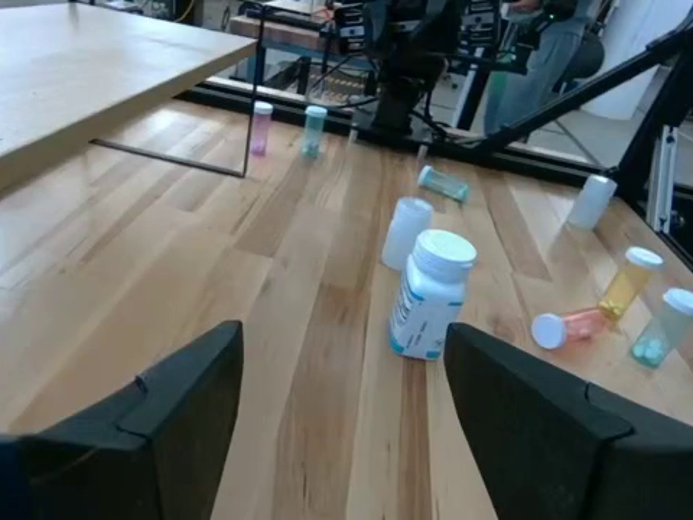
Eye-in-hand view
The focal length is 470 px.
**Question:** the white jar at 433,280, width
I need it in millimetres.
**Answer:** 41 mm

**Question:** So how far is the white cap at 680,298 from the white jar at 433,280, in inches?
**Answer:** 8.0 in

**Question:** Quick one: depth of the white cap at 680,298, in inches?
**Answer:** 13.6 in

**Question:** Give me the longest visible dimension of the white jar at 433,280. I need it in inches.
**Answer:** 3.5 in

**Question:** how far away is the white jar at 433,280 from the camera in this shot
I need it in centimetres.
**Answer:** 30.0 cm

